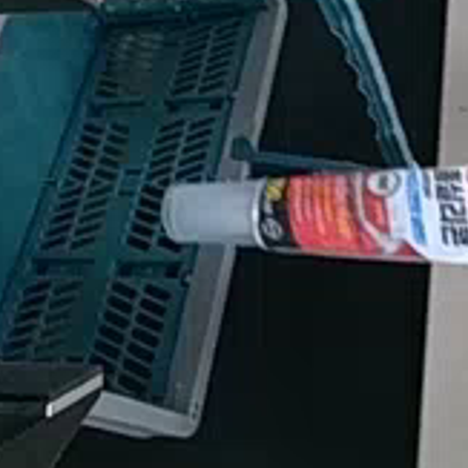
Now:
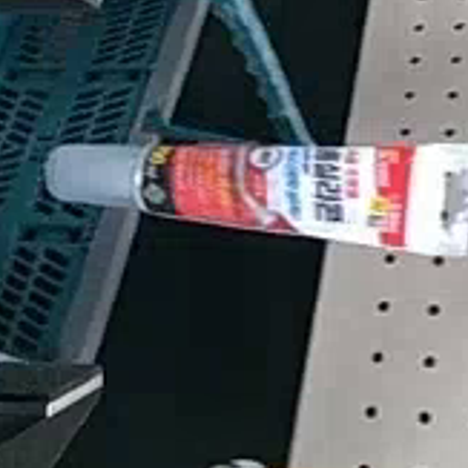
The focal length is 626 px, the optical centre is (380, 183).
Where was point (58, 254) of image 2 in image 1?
[158, 289]
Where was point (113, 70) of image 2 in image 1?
[194, 99]
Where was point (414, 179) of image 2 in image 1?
out of view
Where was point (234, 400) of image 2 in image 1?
[341, 431]
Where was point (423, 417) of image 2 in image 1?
out of view
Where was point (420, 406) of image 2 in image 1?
out of view
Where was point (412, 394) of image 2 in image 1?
out of view
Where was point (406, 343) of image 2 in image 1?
out of view
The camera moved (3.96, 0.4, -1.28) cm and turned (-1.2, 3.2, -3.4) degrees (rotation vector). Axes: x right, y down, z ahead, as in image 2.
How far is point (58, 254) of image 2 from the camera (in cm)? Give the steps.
Same point in image 1: (158, 289)
Lens distortion: small
Corrected for the turn = (158, 289) rotated by (1.2, -3.2, 3.4) degrees = (113, 263)
Parallax in x = 113 - 58 = 55 px
Pixels from centre = 113 - 380 = -267 px
Depth = (focal length · move right - pixels from centre · move ahead) / parallax = (626 · 3.96 - (-267) · (-1.28)) / 55 = (2478.96 - 341.76) / 55 = 2137.2 / 55 = 38.9 cm
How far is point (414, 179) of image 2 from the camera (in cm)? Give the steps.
Same point in image 1: out of view, so can't triangulate
Depth ≈ 28.6 cm
